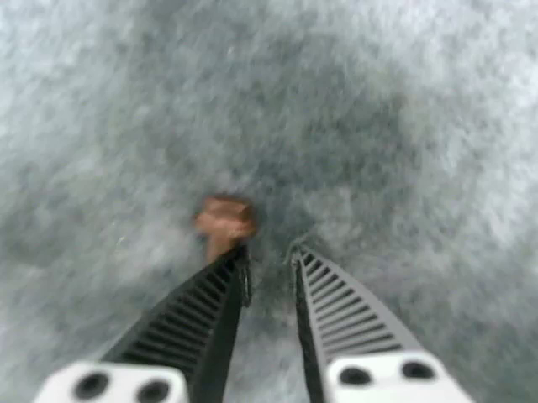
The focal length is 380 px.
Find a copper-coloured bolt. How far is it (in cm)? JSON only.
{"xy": [224, 220], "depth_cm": 11.0}
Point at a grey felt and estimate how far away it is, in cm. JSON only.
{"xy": [372, 122], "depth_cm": 11.1}
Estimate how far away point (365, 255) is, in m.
0.12
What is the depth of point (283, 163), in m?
0.12
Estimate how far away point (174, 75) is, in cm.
11.7
